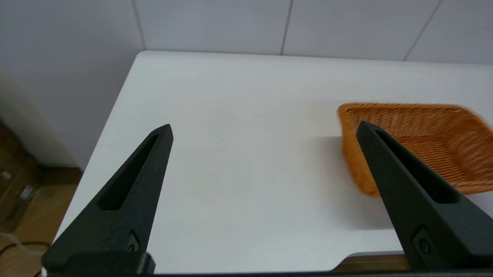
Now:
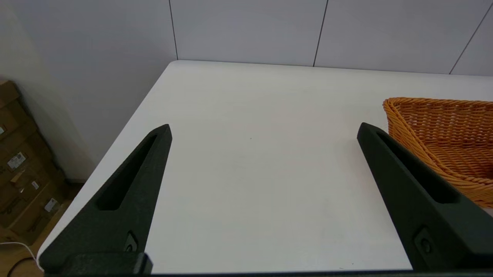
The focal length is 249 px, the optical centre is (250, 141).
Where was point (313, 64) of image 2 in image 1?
[281, 53]
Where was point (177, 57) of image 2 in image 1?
[144, 47]
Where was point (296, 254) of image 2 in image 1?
[259, 250]
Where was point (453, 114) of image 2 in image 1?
[395, 116]
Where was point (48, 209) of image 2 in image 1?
[25, 196]
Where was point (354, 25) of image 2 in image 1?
[319, 16]
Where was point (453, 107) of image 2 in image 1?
[396, 110]
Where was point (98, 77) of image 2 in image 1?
[59, 67]
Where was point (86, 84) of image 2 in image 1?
[47, 74]
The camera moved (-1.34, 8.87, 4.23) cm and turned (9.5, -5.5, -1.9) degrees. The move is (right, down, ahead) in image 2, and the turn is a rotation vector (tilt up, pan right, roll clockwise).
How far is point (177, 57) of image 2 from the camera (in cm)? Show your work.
Match in image 1: (144, 47)
Lens distortion: small
Corrected for the turn = (144, 47) rotated by (-9.5, 5.5, 1.9) degrees = (178, 91)
Shift in y = 91 − 57 = 34 px
Pixels from centre = 91 − 141 = -50 px
Depth = (focal length × move down − pixels from centre × move ahead) / shift = (249 × 8.87 − (-50) × 4.23) / 34 = (2208.63 − (-211.5)) / 34 = 2420.13 / 34 = 71.2 cm
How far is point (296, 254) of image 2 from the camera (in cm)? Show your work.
Match in image 1: (259, 250)
Lens distortion: small
Corrected for the turn = (259, 250) rotated by (-9.5, 5.5, 1.9) degrees = (280, 305)
Shift in y = 305 − 254 = 51 px
Pixels from centre = 305 − 141 = 164 px
Depth = (focal length × move down − pixels from centre × move ahead) / shift = (249 × 8.87 − 164 × 4.23) / 51 = (2208.63 − 693.72) / 51 = 1514.91 / 51 = 29.7 cm
